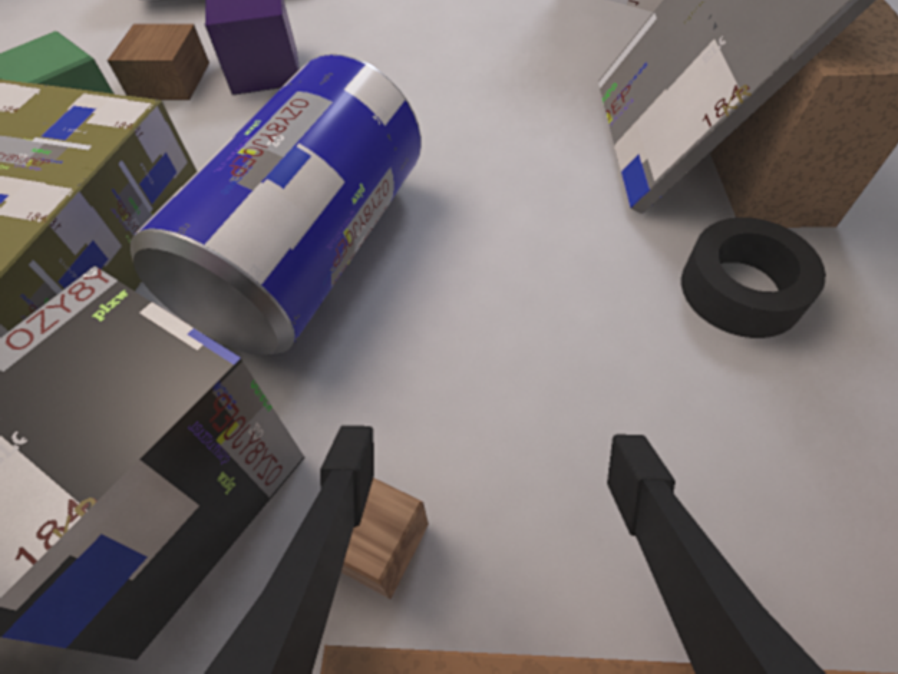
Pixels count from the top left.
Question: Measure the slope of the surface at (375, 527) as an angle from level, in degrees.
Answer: 0°.

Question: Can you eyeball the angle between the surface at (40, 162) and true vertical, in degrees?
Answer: 90°.

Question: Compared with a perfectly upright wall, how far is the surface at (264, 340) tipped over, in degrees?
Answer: 0°.

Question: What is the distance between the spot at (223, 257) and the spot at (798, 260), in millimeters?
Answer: 221 mm.

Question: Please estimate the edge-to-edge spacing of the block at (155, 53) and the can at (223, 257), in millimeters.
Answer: 105 mm.

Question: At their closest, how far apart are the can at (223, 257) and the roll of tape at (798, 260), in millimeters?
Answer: 130 mm.

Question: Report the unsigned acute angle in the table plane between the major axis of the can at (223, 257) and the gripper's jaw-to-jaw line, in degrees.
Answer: 69°.

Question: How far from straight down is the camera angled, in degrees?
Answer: 34°.

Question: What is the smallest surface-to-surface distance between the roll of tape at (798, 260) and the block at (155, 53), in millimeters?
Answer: 299 mm.

